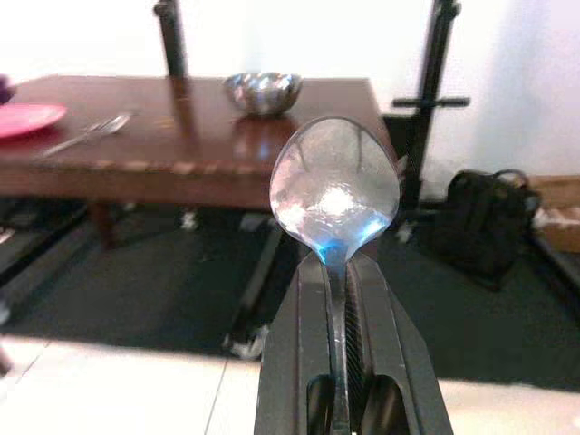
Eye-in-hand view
Q: how far away is the black stand seen at 435,81 from the camera in this shot
A: The range from the camera to the black stand seen at 435,81 is 109.5 centimeters.
Q: how far away is the spot at pixel 120,381 from the camera in this shot
A: The range from the camera to the spot at pixel 120,381 is 94.0 centimeters.
Q: how far away is the spot at pixel 360,270 from the camera in this shot
A: The range from the camera to the spot at pixel 360,270 is 9.1 centimeters.
Q: how far away is the spot at pixel 439,80 from the camera in this shot
A: The range from the camera to the spot at pixel 439,80 is 109.7 centimeters.
Q: how far away is the metal spoon seen at 335,192 from the camera in this shot
A: The range from the camera to the metal spoon seen at 335,192 is 11.7 centimeters.
Q: how far away is the spot at pixel 22,382 from the camera in this shot
A: The range from the camera to the spot at pixel 22,382 is 93.9 centimeters.
Q: Tell me how much more distant the spot at pixel 517,201 is than the spot at pixel 346,395.
A: The extra depth of the spot at pixel 517,201 over the spot at pixel 346,395 is 102.9 centimeters.
